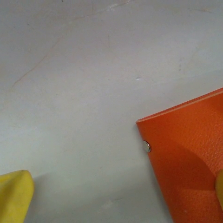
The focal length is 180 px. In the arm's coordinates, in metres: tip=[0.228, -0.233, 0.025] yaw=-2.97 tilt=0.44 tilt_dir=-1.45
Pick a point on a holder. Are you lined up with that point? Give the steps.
Holder: pixel (213, 139)
Spot straight below the gripper: (123, 171)
Error right in the picture ≈ 0.045 m
Error up in the picture ≈ 0.021 m
Picture right, in the arm's axes = (cos(yaw), sin(yaw)) = (cos(-2.97), sin(-2.97)) = (-0.985, -0.171)
Picture up, in the arm's axes = (-sin(yaw), cos(yaw)) = (0.171, -0.985)
Move = error right * picture right + error up * picture up = 0.045 * (-0.985, -0.171) + 0.021 * (0.171, -0.985) = (-0.041, -0.028) m
Goal = tip + move = (0.228, -0.233) + (-0.041, -0.028) = (0.187, -0.261) m
Length of the move = sqrt((-0.041)^2 + (-0.028)^2) = 0.050 m
Lined up (within 0.02 m)? 0.050 >= 0.02, so no
